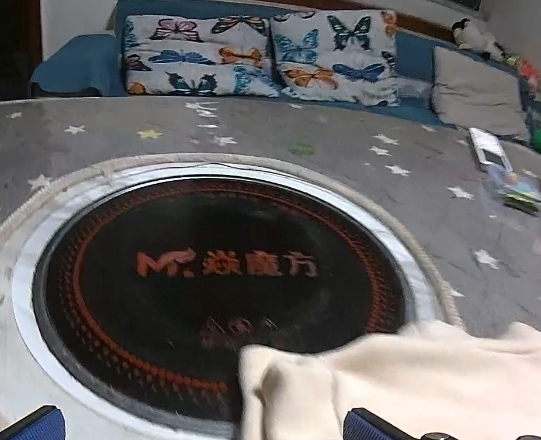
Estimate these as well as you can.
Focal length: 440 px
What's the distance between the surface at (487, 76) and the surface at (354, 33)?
approx. 82.9 cm
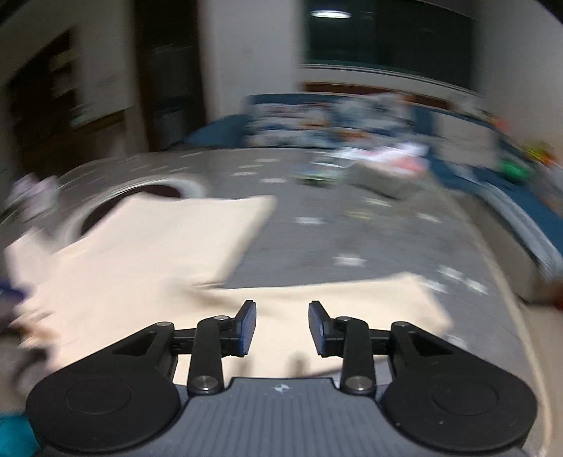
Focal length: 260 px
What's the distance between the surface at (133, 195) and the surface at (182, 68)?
approx. 379.8 cm
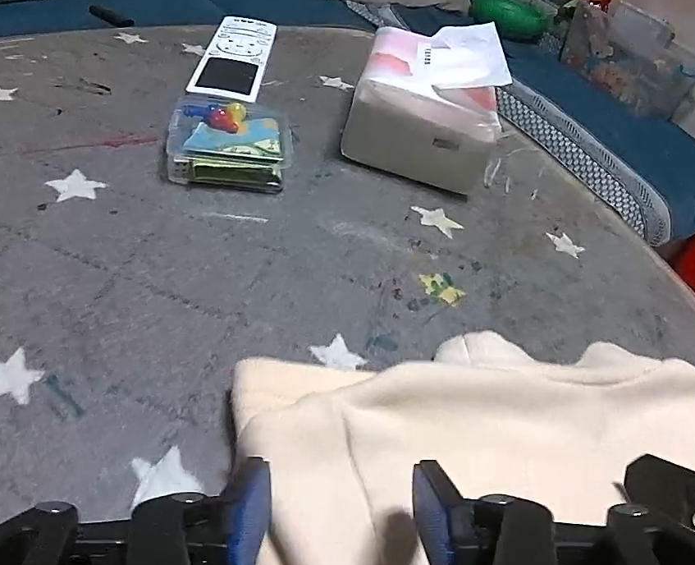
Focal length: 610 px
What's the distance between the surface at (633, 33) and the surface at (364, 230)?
approx. 181.8 cm
